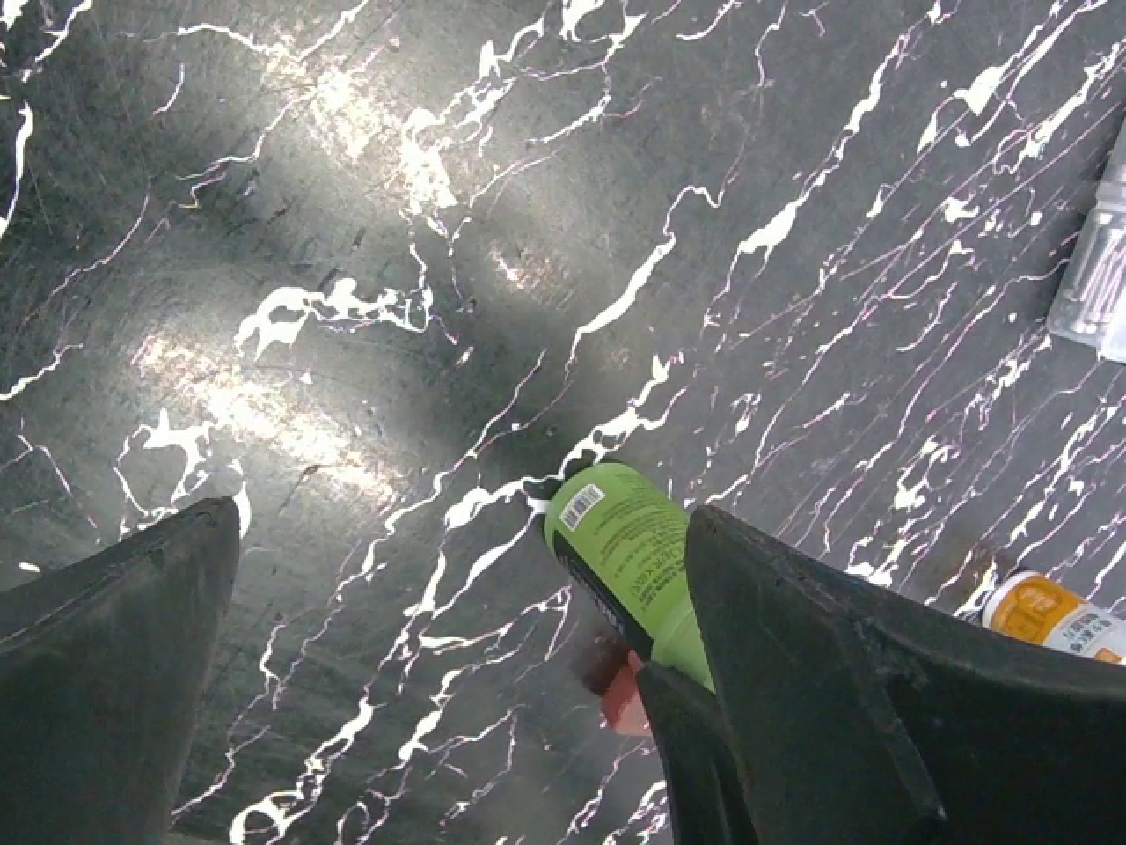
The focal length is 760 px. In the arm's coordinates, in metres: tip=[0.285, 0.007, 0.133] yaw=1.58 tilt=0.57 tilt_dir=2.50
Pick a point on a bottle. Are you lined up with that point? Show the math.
Bottle: pixel (616, 527)
Spot straight below the gripper: (328, 338)
Error right in the image ≈ 0.092 m
Error up in the image ≈ -0.071 m
Image right, in the arm's axes = (cos(yaw), sin(yaw)) = (cos(1.58), sin(1.58)) = (-0.009, 1.000)
Image up, in the arm's axes = (-sin(yaw), cos(yaw)) = (-1.000, -0.009)
Move = error right * image right + error up * image up = 0.092 * (-0.009, 1.000) + (-0.071) * (-1.000, -0.009) = (0.070, 0.093) m
Goal = tip + move = (0.285, 0.007) + (0.070, 0.093) = (0.355, 0.100) m
Distance to move = sqrt(0.070^2 + 0.093^2) = 0.116 m
Lined up (within 0.02 m)? 0.116 >= 0.02, so no
